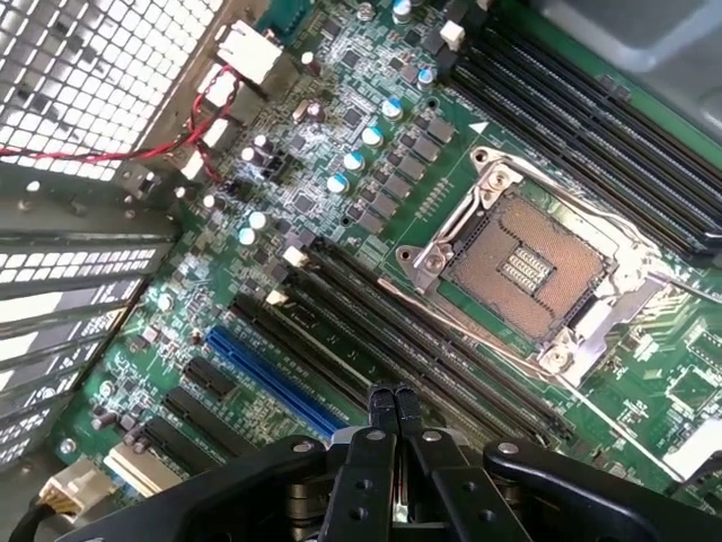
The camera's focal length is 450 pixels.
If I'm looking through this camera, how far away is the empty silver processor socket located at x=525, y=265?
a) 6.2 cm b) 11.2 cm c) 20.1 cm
c
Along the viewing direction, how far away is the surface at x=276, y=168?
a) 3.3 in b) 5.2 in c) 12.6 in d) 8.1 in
d
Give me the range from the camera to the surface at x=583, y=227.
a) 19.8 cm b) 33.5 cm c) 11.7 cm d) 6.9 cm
a
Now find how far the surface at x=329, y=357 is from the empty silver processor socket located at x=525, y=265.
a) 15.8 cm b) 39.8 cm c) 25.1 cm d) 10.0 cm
d
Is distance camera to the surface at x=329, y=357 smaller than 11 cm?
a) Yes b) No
b
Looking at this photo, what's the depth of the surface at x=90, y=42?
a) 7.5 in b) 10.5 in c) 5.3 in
c
